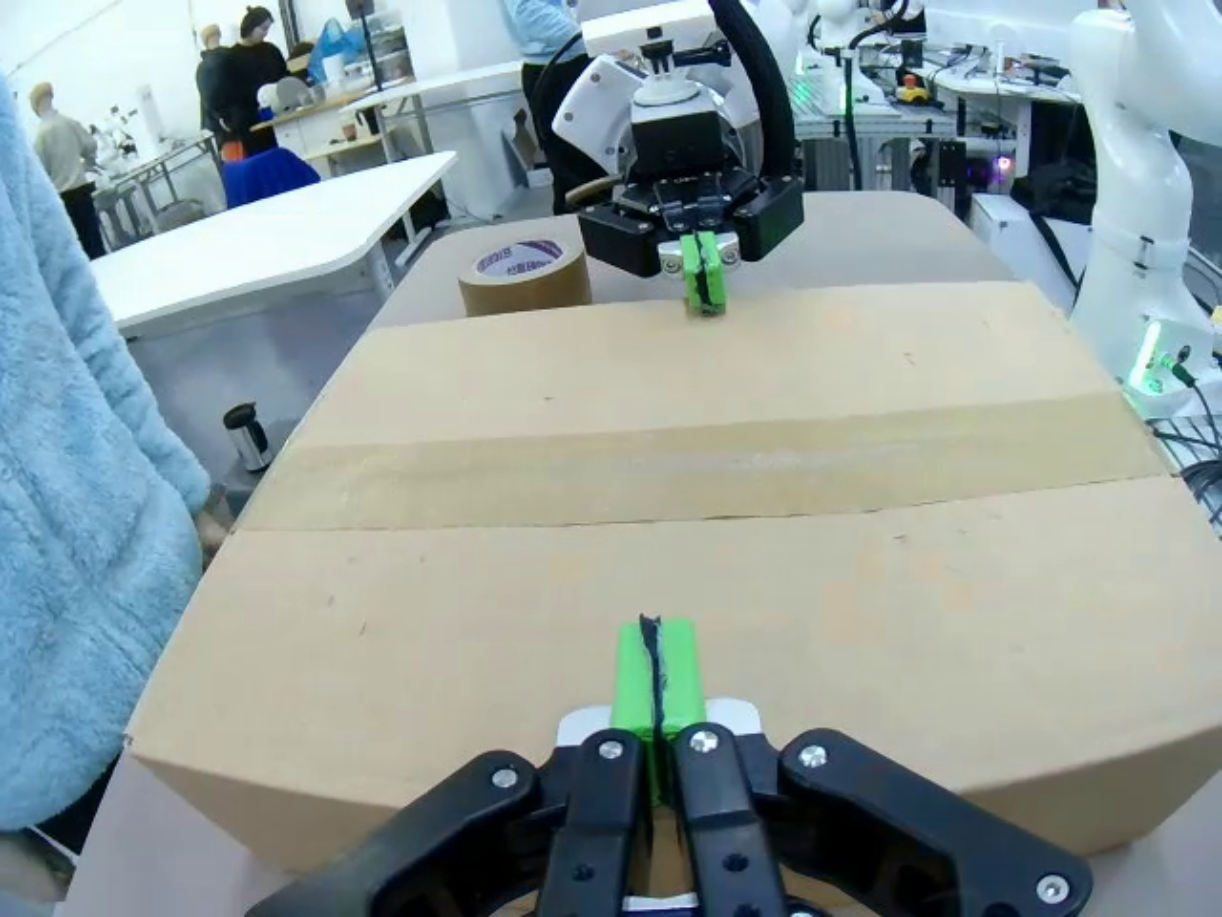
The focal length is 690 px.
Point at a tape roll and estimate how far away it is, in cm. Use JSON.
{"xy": [527, 276], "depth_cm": 52.5}
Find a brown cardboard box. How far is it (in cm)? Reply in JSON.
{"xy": [930, 549], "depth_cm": 17.2}
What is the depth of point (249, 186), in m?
2.784
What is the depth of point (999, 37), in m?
1.606
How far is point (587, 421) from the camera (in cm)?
24.0
